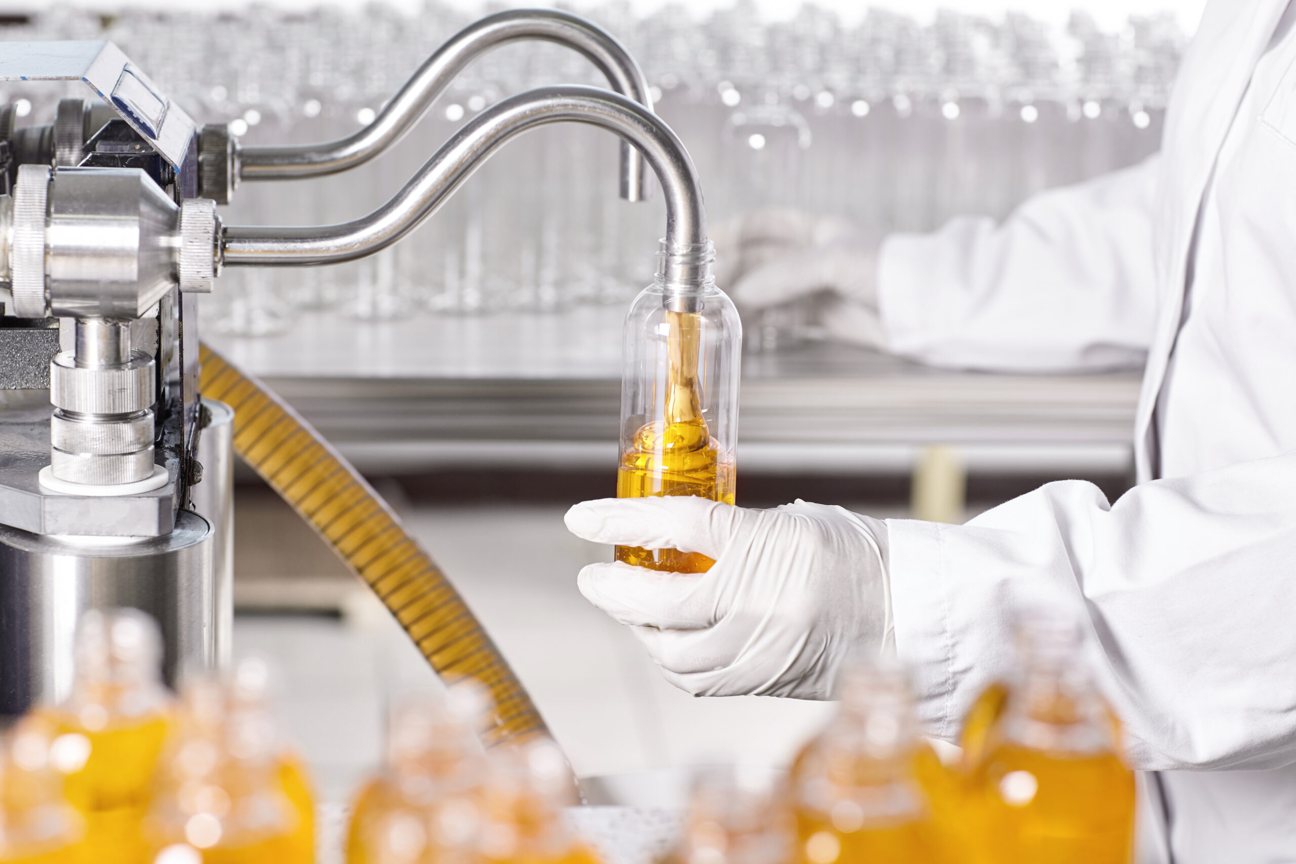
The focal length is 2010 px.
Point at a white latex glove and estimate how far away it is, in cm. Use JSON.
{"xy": [745, 594], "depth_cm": 88.4}
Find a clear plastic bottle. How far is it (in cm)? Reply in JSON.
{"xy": [678, 399], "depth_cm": 87.2}
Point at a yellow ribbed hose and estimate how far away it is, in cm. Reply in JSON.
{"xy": [369, 543], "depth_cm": 90.1}
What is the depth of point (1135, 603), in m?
0.888
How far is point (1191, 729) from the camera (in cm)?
89.0
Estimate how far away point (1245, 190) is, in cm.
106.5
